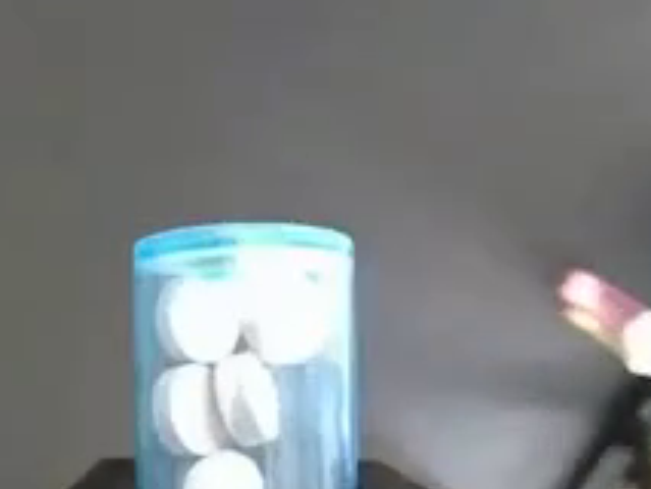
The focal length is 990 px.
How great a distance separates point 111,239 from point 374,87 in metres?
0.140

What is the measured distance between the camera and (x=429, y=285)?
57.1 centimetres

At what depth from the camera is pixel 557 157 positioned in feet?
1.912

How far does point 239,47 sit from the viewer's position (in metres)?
0.405

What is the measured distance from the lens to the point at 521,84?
0.528 m

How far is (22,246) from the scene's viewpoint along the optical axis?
38.4 centimetres

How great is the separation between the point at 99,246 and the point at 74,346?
5.2 cm

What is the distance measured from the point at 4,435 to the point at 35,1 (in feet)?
0.648

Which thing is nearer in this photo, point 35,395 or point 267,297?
point 267,297

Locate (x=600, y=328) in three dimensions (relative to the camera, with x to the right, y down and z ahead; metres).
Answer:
(0.166, 0.054, 0.651)

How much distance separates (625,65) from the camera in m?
0.575

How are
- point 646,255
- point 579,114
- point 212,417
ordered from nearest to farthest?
point 212,417 < point 579,114 < point 646,255

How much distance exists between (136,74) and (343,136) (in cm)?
12.0

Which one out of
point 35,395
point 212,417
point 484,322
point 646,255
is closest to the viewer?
point 212,417

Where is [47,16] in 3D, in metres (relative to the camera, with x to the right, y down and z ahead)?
(-0.098, -0.080, 0.344)

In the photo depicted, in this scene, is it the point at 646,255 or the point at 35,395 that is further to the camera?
the point at 646,255

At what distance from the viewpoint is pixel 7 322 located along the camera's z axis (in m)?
0.397

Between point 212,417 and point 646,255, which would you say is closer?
point 212,417

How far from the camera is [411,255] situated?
1.794 ft

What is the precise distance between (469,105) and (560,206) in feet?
0.419

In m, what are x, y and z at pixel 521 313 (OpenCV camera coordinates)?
(0.118, 0.044, 0.647)

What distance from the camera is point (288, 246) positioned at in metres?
0.094
